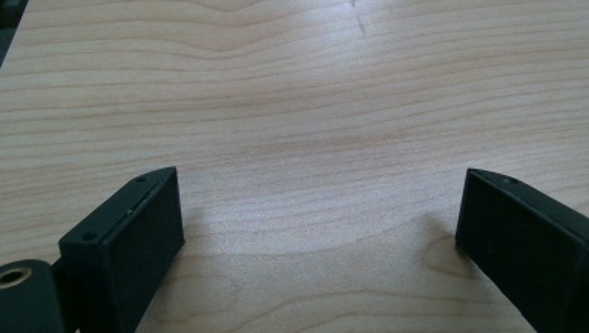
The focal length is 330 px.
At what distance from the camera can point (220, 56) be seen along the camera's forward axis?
0.450 feet

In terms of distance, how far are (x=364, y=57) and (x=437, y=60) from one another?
0.100 feet

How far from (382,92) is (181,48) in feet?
0.278

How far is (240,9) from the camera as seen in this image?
0.150 metres

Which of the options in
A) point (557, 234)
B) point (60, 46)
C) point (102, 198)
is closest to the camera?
point (557, 234)

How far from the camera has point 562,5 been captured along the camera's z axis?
0.507 feet

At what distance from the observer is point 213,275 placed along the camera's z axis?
0.319ft

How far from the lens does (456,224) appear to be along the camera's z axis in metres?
0.105

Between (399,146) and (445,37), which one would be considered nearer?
(399,146)

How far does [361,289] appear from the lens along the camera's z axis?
0.096 meters

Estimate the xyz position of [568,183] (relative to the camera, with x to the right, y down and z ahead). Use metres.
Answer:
(0.092, 0.006, 0.113)

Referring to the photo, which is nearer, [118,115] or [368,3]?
[118,115]

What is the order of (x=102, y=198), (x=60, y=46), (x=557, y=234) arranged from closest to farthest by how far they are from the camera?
(x=557, y=234)
(x=102, y=198)
(x=60, y=46)

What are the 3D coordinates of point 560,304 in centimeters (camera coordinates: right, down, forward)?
(5.0, 2.6, 6.2)

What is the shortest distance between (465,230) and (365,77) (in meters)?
0.070

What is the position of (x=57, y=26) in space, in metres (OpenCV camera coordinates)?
(-0.104, -0.062, 0.144)

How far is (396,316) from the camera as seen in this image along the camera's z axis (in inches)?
3.65

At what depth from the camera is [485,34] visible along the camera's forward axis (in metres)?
0.145

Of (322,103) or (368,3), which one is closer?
(322,103)

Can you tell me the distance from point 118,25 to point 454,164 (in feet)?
0.490

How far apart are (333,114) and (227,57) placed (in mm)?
51

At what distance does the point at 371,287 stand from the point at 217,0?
13.8cm

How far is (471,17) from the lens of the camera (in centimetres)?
15.0
